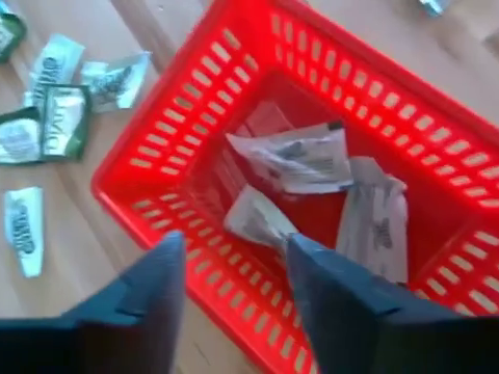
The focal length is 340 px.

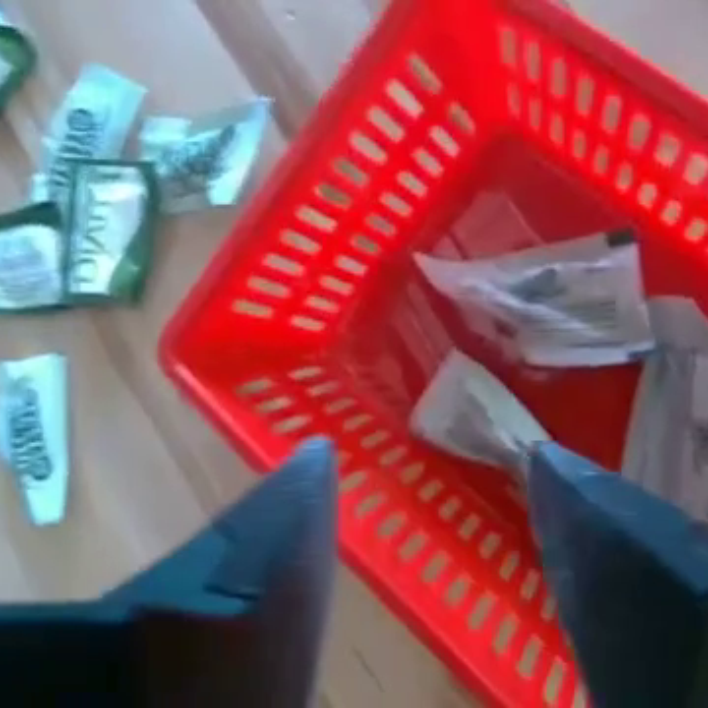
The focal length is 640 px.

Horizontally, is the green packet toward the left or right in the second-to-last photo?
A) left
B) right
A
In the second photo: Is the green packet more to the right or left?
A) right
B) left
B
